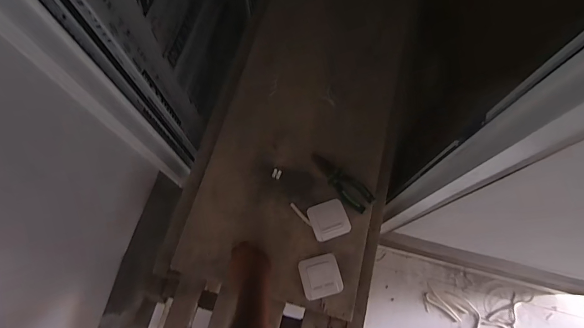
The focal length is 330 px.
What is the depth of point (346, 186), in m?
0.731
